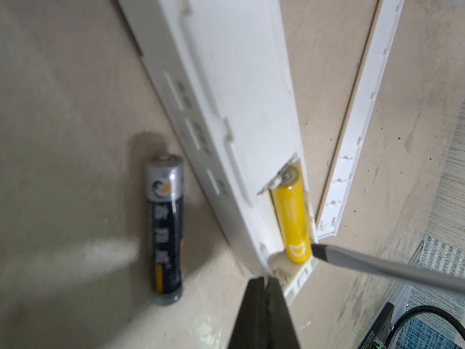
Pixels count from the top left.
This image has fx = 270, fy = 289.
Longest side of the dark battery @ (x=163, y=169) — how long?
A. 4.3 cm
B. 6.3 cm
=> A. 4.3 cm
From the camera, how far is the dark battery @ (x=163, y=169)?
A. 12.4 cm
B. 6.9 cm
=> B. 6.9 cm
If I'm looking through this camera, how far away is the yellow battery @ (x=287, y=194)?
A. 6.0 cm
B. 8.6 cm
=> B. 8.6 cm
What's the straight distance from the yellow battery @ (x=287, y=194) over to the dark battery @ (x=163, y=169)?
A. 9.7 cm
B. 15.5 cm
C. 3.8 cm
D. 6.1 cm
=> C. 3.8 cm
